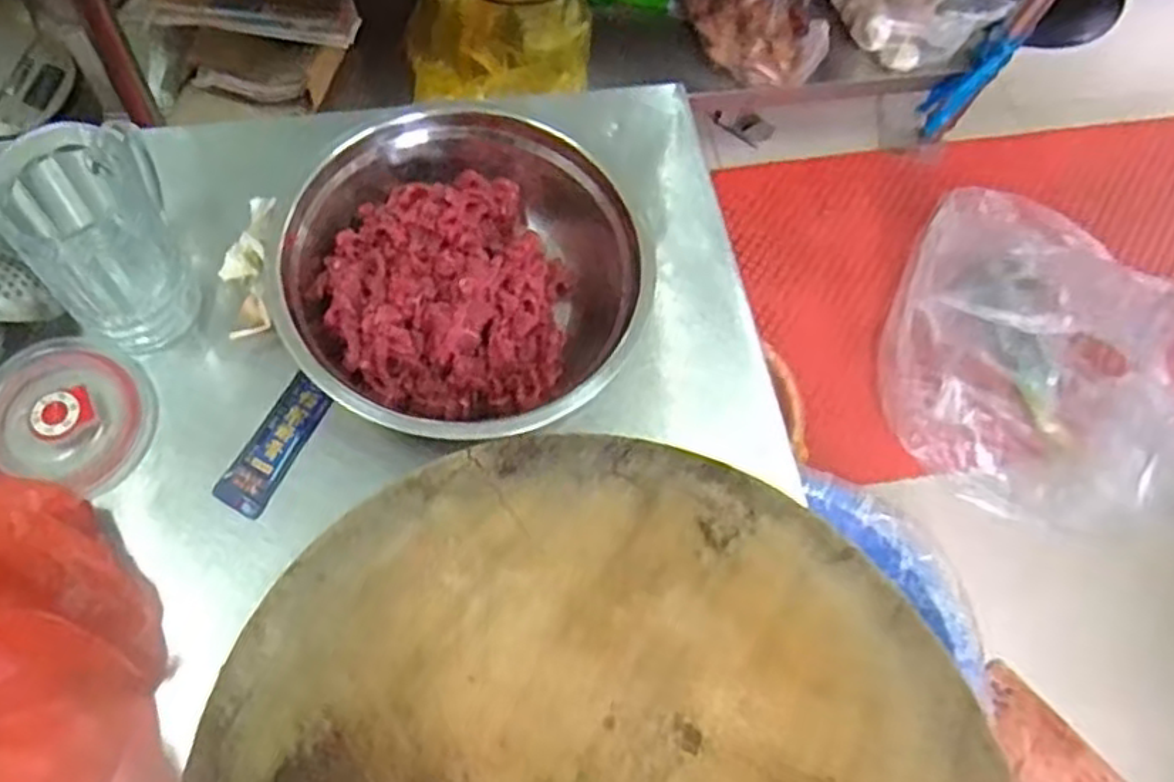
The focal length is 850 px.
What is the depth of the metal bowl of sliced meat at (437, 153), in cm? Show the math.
Opposite edges: (266, 273), (654, 273)
Physical span ~ 23.5 cm
Span in pixels = 654 - 266 = 388 px
Depth = focal length * physical span / span in pixels = 850 * 23.5 / 388 = 51.5 cm
